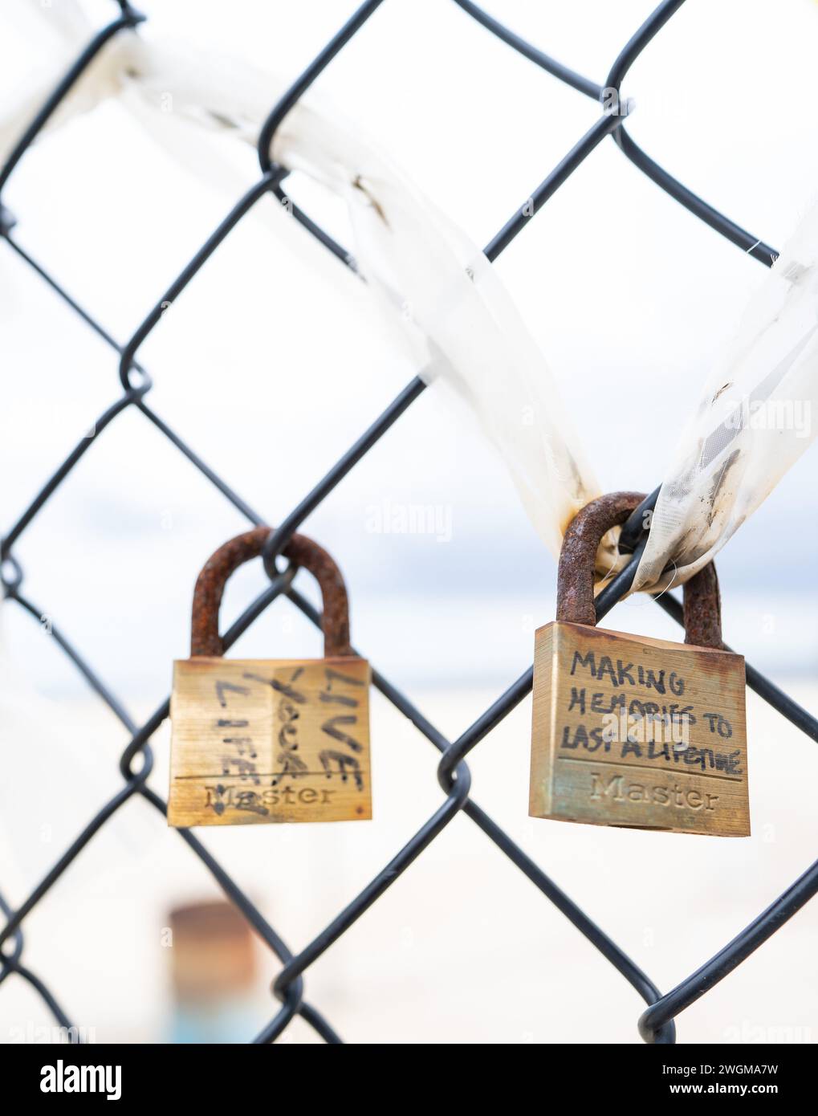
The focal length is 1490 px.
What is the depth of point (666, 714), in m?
0.263
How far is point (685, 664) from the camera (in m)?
0.267
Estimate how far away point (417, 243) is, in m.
0.303
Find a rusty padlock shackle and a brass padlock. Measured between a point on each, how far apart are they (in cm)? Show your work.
Rusty padlock shackle: at (585, 566), depth ≈ 27.1 cm
Brass padlock: at (636, 706), depth ≈ 26.1 cm
Offset in the image plane ≈ 2.6 cm
Depth offset = 27.1 - 26.1 = 1.0 cm
Distance = sqrt(offset in the image plane^2 + depth offset^2) = sqrt(2.6^2 + 1.0^2) = 2.8 cm
